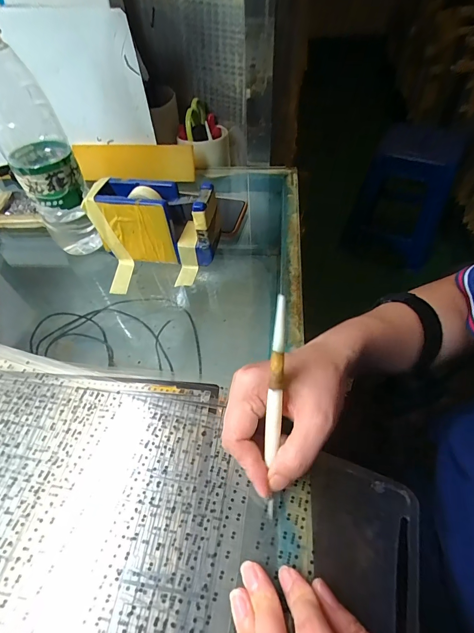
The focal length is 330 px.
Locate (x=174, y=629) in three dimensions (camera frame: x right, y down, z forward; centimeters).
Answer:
(-3.7, 18.4, 19.3)

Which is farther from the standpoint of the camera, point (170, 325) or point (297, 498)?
point (170, 325)

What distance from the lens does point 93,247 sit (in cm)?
42.4

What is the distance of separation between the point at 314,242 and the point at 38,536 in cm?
141.9

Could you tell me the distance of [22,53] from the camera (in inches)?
16.34

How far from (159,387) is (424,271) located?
139.3cm

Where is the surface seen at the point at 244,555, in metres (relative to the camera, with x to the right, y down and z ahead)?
(0.005, 0.156, 0.214)

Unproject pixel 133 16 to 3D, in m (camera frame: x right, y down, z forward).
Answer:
(-0.157, -0.452, 0.495)

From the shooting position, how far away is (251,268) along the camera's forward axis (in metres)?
0.619

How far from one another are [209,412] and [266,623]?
13.4 cm

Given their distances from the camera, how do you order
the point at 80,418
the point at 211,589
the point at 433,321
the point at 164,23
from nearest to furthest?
the point at 211,589
the point at 80,418
the point at 433,321
the point at 164,23

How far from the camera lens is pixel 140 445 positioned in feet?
0.838

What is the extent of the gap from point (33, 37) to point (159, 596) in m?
0.582

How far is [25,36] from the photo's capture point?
39.8cm

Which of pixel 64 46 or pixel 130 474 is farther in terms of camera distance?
pixel 64 46

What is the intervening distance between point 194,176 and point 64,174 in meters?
0.222

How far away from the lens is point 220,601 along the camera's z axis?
0.201 meters

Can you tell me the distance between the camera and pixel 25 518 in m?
0.230

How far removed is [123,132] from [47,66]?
0.364 feet

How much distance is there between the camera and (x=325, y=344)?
0.258 meters

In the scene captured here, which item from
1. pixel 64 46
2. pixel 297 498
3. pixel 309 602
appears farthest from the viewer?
pixel 64 46

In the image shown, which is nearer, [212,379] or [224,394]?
[224,394]

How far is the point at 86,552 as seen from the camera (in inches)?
8.48
